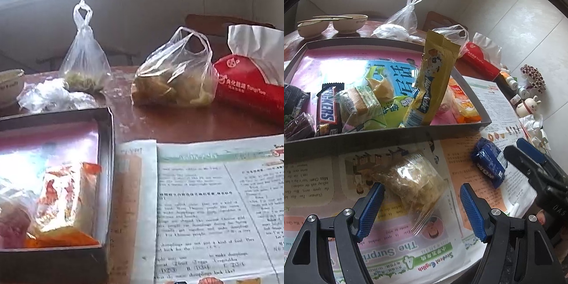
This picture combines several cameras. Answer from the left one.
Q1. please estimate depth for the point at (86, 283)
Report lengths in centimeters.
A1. around 17.3 cm

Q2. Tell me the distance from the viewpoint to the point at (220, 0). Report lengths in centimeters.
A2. around 124.9 cm

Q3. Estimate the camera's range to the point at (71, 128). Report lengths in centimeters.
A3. around 35.1 cm

